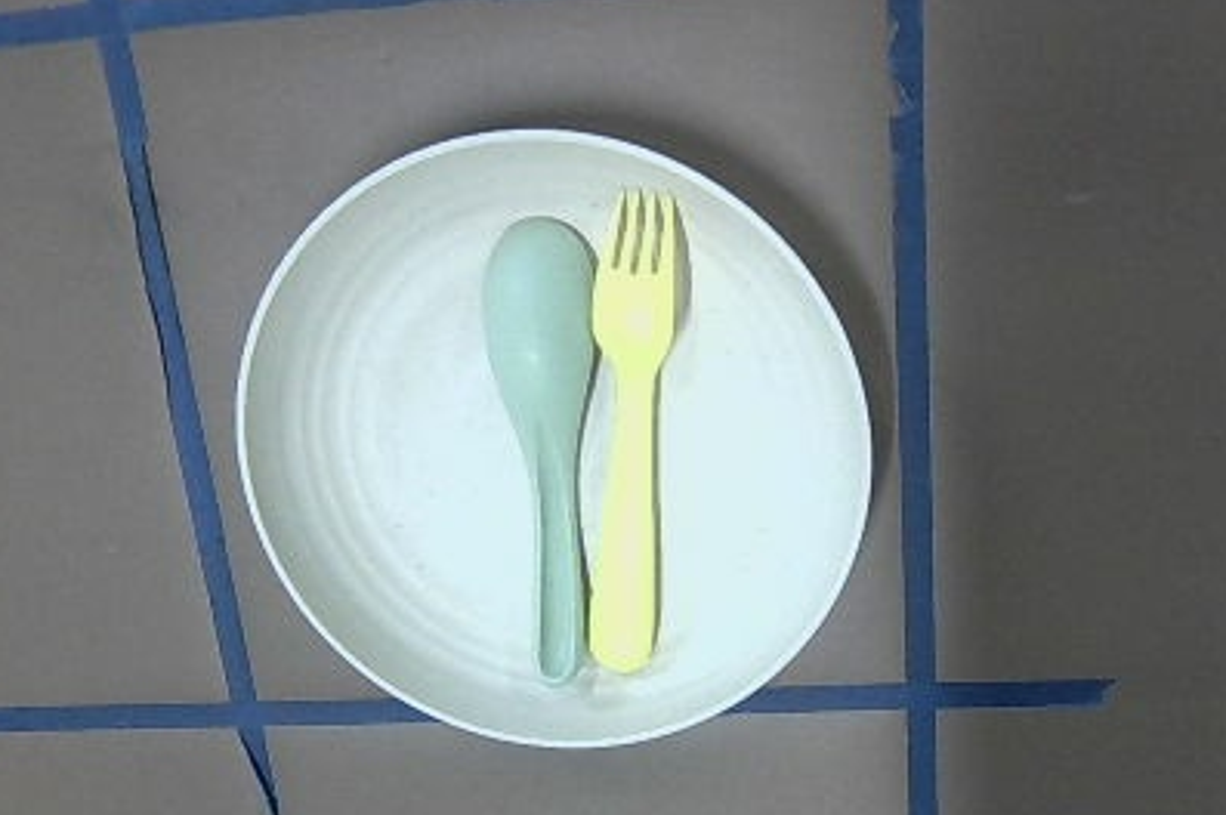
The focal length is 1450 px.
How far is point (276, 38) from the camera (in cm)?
43.6
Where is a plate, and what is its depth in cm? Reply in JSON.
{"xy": [378, 470], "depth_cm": 48.1}
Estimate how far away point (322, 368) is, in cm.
46.5
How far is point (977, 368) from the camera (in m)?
0.45
